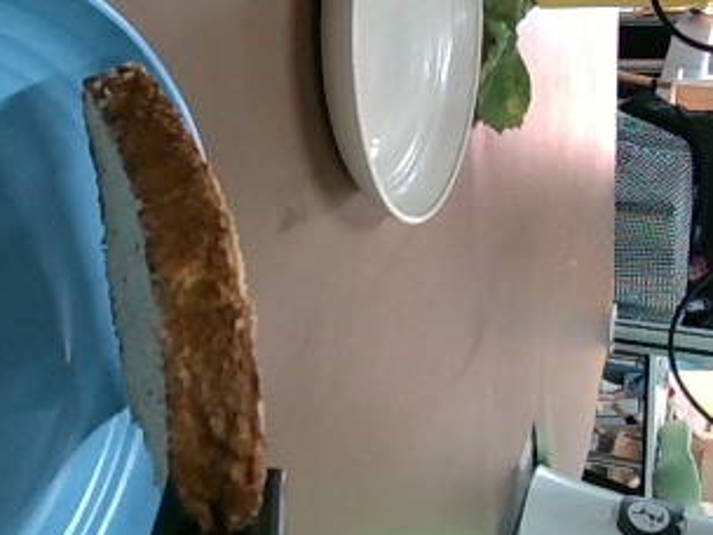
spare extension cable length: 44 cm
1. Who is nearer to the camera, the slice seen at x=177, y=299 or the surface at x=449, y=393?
the slice seen at x=177, y=299
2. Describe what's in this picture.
A crusty piece of bread is held over a blue plate on a table, with an empty white dish, some green leaves and a cluttered room beyond.
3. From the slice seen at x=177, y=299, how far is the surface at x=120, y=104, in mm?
about 39 mm
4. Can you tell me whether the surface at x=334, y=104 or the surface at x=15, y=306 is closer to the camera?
the surface at x=15, y=306
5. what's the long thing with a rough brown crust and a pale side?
It looks like a piece of bread.
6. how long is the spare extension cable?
The spare extension cable is 44 cm long.
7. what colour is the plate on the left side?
The plate is blue.
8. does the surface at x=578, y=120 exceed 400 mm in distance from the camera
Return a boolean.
true
